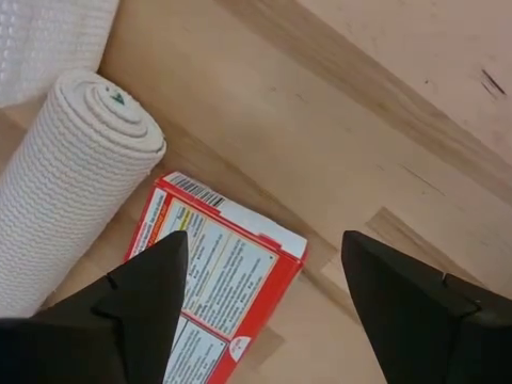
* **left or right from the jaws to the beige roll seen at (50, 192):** left
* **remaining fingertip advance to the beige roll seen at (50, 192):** 4 centimetres
